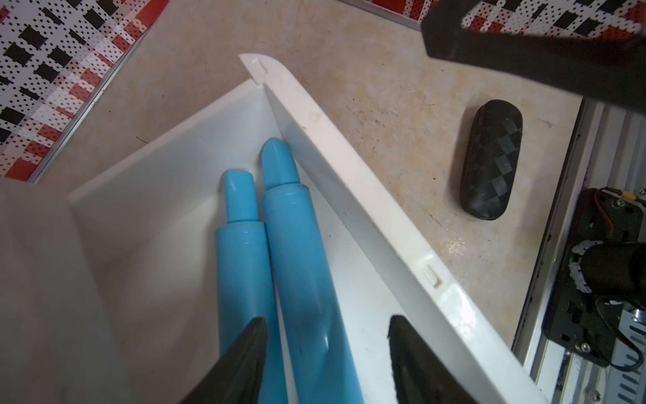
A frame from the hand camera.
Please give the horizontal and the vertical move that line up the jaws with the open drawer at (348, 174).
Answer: 0.4 in to the right, then 2.0 in up
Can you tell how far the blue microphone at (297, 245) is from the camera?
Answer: 5.0 in
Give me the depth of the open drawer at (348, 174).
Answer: 4.1 in
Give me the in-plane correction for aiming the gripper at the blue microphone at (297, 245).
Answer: 0.6 in to the left, then 0.3 in up
